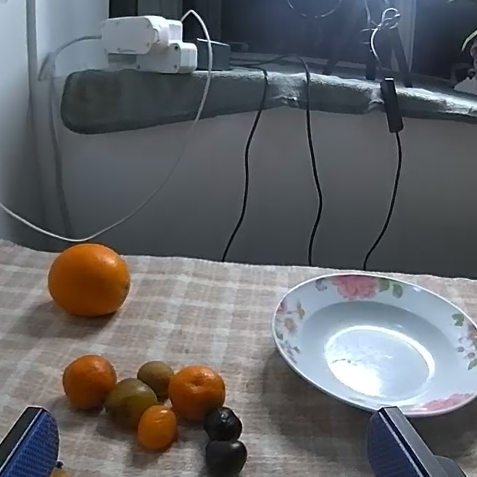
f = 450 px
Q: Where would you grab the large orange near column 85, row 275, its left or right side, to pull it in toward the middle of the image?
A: right
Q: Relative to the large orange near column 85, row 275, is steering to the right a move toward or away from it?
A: away from
